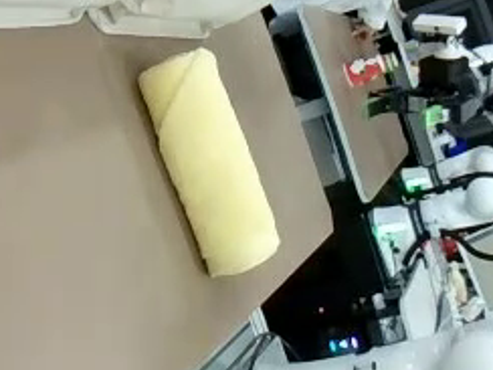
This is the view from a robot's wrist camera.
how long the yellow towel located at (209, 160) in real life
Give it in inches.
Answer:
8.2 in
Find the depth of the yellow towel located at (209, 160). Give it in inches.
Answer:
26.3 in
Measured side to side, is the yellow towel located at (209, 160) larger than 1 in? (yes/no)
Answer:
yes
